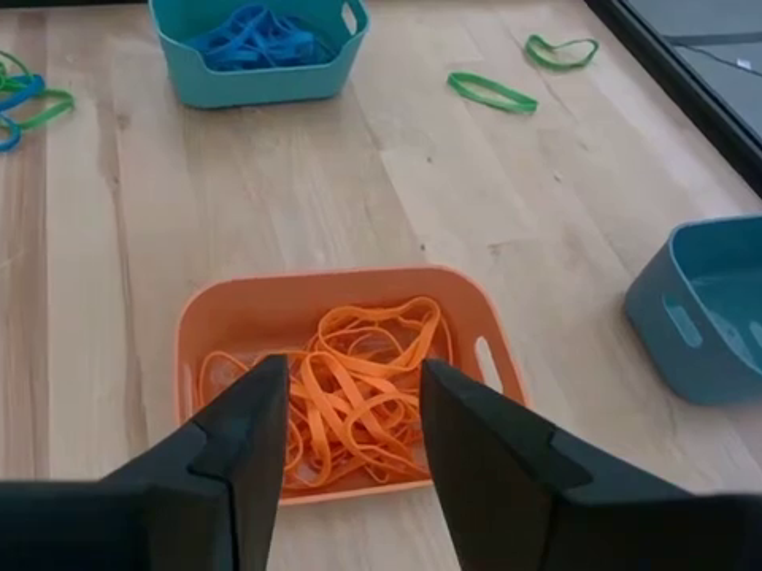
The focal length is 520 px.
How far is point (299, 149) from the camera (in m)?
0.381
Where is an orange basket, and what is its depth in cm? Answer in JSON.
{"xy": [253, 316], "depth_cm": 26.5}
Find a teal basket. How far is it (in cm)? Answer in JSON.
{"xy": [207, 88], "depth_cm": 36.8}
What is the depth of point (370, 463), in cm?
24.5
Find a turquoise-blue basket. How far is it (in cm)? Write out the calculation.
Pixel: (723, 292)
Opposite edges: (720, 221), (720, 403)
Size in pixels = 403 - 221 = 182 px
Actual size ≈ 11.1 cm
Distance = focal length * actual size / size in pixels = 520 * 11.1 / 182 = 31.7 cm
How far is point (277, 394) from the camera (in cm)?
8.4
